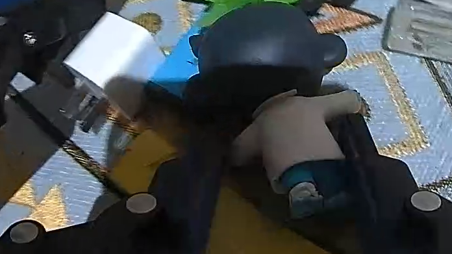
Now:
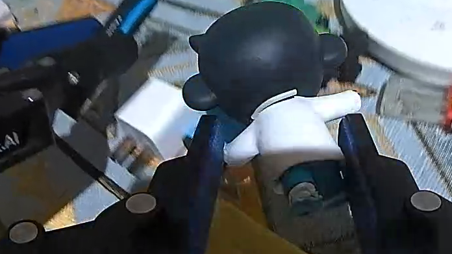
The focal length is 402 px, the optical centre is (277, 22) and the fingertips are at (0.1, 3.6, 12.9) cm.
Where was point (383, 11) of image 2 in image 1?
out of view
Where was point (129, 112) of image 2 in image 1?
[80, 56]
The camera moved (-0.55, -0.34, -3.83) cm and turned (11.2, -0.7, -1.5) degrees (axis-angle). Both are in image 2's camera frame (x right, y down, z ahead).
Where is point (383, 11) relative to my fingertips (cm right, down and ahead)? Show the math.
Match in image 1: out of view, so can't triangulate
Depth by eye ≈ 22.1 cm
Right of the camera ≈ 6.0 cm
Down from the camera ≈ -0.6 cm
From the fingertips = (right, down, depth) - fingertips = (6.0, -0.6, 22.1) - (0.1, 3.6, 12.9) = (5.9, -4.2, 9.2) cm
Between the fingers? no
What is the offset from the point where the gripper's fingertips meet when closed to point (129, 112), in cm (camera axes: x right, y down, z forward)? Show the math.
Match in image 1: (80, 56)
Lens distortion: too large to triangulate
Depth by eye ≈ 17.1 cm
Right of the camera ≈ -6.7 cm
Down from the camera ≈ 4.1 cm
From the fingertips = (right, down, depth) - fingertips = (-6.7, 4.1, 17.1) - (0.1, 3.6, 12.9) = (-6.8, 0.5, 4.2) cm
Between the fingers? no
